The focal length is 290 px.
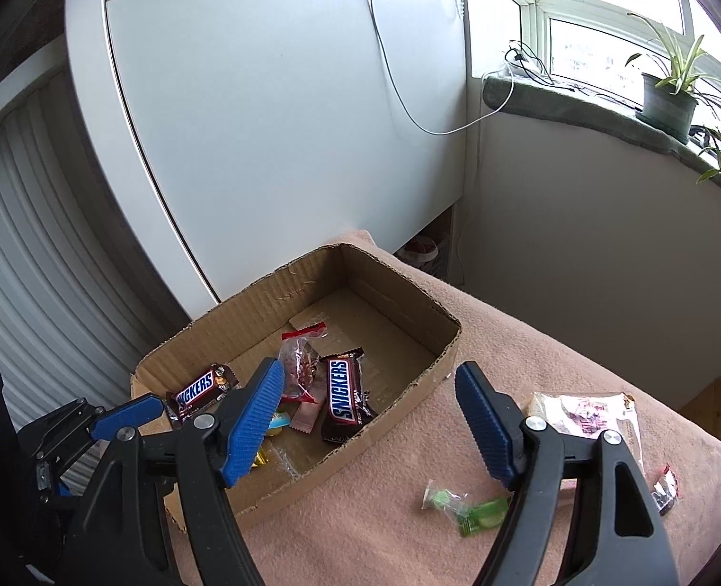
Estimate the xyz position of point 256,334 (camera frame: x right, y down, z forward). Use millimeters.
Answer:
(-108, 43, 287)

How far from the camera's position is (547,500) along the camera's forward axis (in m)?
0.042

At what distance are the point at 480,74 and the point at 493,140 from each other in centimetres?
16.9

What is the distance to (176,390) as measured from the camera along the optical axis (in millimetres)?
245

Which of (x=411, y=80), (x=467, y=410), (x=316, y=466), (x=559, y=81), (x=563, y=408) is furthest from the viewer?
(x=559, y=81)

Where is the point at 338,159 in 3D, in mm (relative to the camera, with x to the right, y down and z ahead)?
(-30, -181, 366)

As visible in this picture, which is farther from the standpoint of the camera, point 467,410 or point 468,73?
point 468,73

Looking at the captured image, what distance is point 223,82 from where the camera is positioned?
0.669 ft

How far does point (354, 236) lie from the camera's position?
42.8 centimetres

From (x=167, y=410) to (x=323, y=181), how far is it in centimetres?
33.1

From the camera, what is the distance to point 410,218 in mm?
565

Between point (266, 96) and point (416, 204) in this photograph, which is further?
point (416, 204)

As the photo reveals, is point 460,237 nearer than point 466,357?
No

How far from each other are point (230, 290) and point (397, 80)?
39.1 centimetres

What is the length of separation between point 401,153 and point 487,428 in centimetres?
46.8

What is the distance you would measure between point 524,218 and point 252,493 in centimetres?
72.2

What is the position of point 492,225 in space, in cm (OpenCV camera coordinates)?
(34.1, -17.5, 68.8)

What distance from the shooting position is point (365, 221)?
469 mm

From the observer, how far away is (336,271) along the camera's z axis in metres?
0.317

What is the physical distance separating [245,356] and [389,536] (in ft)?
0.716

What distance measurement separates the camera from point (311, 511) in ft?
0.569

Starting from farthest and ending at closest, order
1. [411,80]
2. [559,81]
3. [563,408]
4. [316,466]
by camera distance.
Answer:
[559,81]
[411,80]
[563,408]
[316,466]

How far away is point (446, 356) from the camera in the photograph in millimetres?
195
